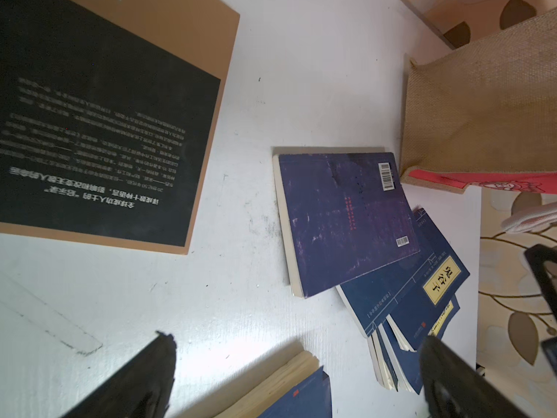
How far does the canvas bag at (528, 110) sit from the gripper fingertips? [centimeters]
37.5 cm
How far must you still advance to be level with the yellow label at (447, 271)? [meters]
0.254 m
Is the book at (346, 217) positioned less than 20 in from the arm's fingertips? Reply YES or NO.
YES
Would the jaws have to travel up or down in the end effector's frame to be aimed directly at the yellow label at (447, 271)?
down
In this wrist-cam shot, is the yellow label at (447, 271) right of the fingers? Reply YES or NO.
YES
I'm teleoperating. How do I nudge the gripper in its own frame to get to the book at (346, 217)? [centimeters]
6.0 cm right, then 5.6 cm down, then 20.0 cm forward
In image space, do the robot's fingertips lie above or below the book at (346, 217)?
below
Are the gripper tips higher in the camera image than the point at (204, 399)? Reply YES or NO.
YES
